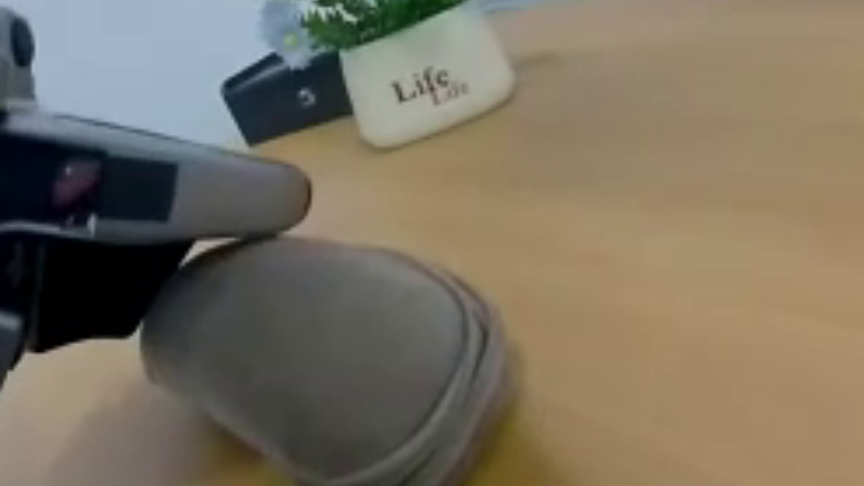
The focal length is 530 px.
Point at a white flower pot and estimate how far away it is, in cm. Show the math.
Position in the image: (438, 75)
Edges: (353, 106), (503, 47)
Apparent span = sqrt((503 - 353)**2 + (106 - 47)**2) = 161 px
Real span ~ 11.8 cm
Distance = focal length * real span / apparent span = 530 * 11.8 / 161 = 38.8 cm
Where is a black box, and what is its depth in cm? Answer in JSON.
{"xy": [271, 99], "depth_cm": 56.8}
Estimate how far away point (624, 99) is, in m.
0.300
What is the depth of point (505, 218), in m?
0.245
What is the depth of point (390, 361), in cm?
13.5
